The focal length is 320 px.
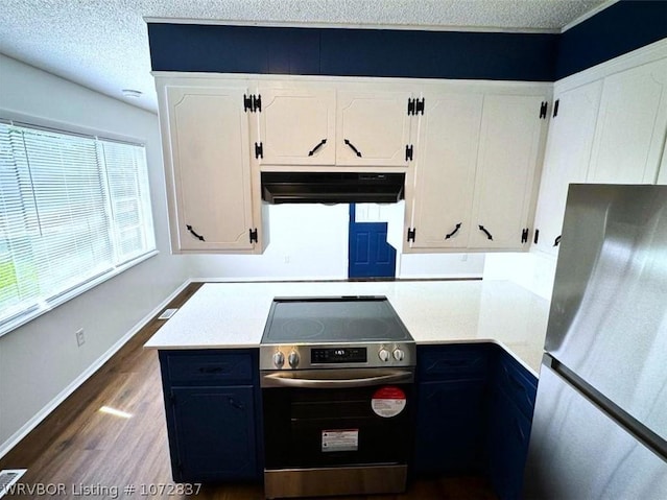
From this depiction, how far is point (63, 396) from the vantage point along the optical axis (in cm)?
239

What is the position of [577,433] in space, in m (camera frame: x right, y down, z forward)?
(0.78, 0.59, 1.03)

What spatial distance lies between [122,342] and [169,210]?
6.93 ft

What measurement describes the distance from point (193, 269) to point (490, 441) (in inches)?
180

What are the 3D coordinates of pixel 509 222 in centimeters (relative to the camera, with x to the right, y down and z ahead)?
(107, -17, 195)

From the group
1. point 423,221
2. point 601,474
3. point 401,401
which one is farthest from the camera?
point 423,221

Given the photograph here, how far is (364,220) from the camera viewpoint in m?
5.04

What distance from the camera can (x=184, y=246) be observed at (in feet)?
6.13

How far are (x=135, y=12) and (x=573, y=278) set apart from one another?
2.18m

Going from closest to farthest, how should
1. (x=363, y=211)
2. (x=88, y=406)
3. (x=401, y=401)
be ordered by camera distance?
(x=401, y=401) < (x=88, y=406) < (x=363, y=211)

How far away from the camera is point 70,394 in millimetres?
2449

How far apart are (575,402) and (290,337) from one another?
1.14 metres

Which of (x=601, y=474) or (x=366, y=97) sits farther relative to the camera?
(x=366, y=97)

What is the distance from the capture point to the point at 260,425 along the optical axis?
163 cm

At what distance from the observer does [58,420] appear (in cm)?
221

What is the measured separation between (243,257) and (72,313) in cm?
260

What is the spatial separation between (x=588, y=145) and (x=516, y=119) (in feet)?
1.32

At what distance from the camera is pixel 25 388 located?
6.83 ft

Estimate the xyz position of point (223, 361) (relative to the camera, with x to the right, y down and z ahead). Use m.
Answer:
(-0.53, 0.54, 1.54)

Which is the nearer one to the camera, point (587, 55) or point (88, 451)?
point (587, 55)

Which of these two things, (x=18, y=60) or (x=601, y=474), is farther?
(x=18, y=60)

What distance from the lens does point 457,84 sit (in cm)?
177

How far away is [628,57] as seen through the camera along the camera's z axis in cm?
136
